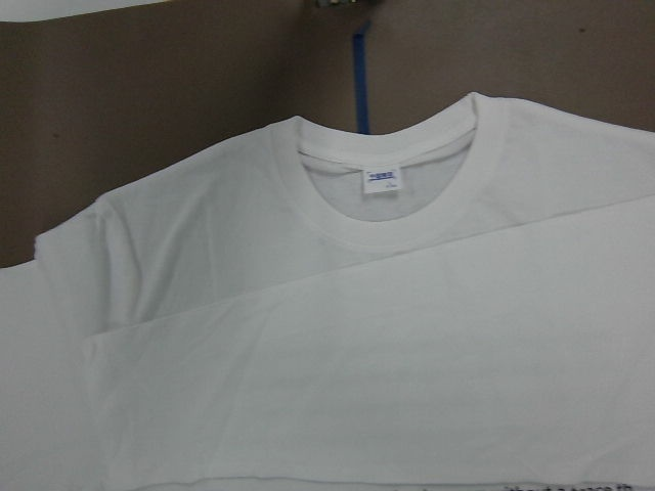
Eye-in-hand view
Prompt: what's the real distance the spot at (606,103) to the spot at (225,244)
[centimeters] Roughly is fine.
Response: 33 cm

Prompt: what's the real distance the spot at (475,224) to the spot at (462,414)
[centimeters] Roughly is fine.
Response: 15 cm

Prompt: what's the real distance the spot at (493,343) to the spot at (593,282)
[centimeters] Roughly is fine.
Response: 9 cm

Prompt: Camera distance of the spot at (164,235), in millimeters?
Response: 402 mm

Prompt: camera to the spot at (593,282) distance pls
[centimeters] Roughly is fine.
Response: 36 cm

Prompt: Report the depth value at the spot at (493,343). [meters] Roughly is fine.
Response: 0.36 m

